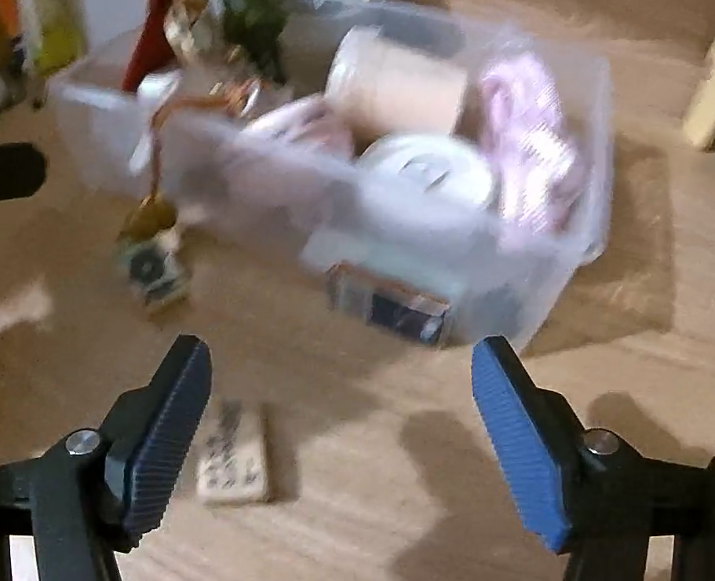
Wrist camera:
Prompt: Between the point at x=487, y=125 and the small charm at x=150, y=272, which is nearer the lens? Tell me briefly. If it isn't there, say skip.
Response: The small charm at x=150, y=272, it seems.

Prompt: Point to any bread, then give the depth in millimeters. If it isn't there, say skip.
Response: skip

